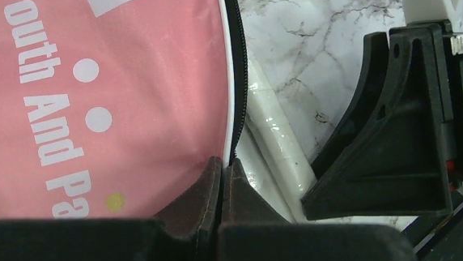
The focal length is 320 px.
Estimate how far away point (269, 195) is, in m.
0.23
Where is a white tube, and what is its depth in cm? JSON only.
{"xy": [268, 124], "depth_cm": 21.2}
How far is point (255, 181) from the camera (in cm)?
22.3
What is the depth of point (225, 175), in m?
0.12
